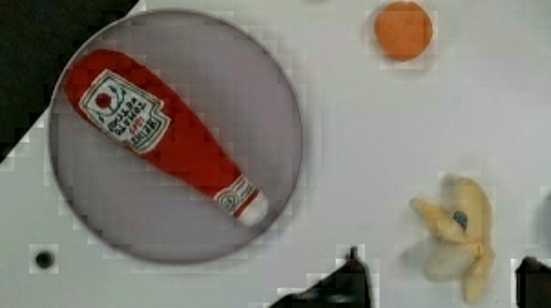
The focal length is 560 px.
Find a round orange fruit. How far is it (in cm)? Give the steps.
Location: (404, 30)
Edge pixels: (404, 0), (404, 61)
Apparent size = 61 − 0 = 61 px
Physical size ≈ 6.1 cm
Depth = focal length × physical size / apparent size = 560 × 6.1 / 61 = 56.0 cm
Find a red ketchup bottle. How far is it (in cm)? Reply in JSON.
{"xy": [161, 135], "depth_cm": 52.6}
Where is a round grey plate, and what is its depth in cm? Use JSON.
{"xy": [95, 194], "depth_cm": 57.5}
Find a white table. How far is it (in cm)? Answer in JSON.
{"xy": [508, 123], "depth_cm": 58.3}
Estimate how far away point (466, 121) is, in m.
0.58
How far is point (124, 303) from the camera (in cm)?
57.8
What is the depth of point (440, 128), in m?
0.58
